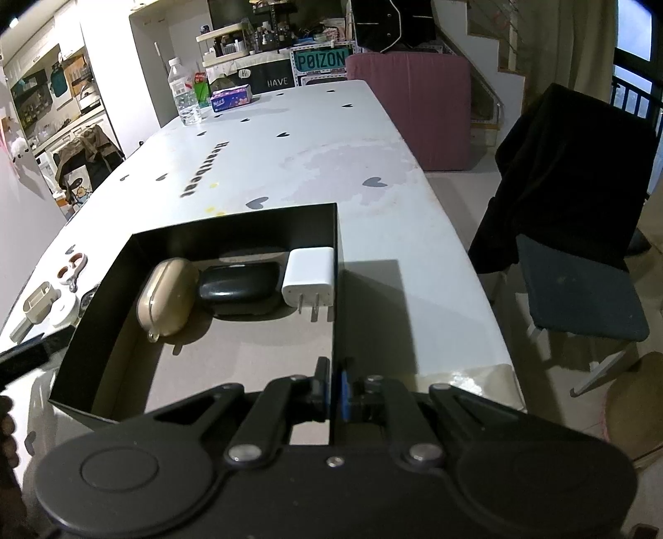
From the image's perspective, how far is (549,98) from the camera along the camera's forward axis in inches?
20.39

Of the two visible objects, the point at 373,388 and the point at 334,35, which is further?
the point at 334,35

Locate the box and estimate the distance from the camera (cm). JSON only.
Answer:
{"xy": [232, 232], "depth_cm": 24.7}

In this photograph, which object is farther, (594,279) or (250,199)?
(594,279)

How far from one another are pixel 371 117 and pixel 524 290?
0.930m

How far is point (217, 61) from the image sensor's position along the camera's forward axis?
152.2 cm

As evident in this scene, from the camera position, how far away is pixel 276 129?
56.7cm

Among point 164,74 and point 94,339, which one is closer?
point 94,339

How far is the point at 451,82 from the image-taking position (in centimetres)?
138.8

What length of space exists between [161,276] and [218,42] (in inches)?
84.13

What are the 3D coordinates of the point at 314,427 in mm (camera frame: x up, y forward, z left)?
(-80, 163, 14)

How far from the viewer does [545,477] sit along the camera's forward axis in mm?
41

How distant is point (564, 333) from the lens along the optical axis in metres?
0.933

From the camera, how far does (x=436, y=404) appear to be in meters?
0.082

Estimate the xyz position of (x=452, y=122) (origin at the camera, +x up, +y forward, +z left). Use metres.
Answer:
(0.979, 1.554, -0.672)

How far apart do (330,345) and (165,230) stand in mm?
176

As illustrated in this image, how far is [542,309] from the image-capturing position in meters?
0.588

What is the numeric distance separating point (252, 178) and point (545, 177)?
2.361 feet
